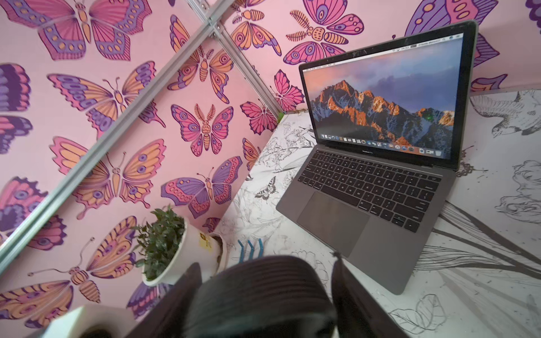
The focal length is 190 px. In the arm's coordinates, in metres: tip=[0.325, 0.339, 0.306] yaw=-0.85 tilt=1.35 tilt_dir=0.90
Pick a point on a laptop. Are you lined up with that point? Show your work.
Laptop: pixel (369, 189)
Spot straight below the gripper: below the image
Offset right in the image ≈ 0.048 m
Offset up in the image ≈ 0.219 m
Image right, in the arm's axes = (cos(yaw), sin(yaw)) = (cos(-0.85), sin(-0.85)) = (0.660, -0.751)
Image up, in the arm's axes = (-sin(yaw), cos(yaw)) = (0.751, 0.660)
Move = offset right * image right + offset up * image up = 0.048 * (0.660, -0.751) + 0.219 * (0.751, 0.660) = (0.196, 0.108) m
New position = tip + move = (0.325, 0.339) + (0.196, 0.108) = (0.521, 0.447) m
Length of the move = sqrt(0.196^2 + 0.108^2) = 0.224 m
Lined up (within 0.02 m)? 0.224 >= 0.02, so no
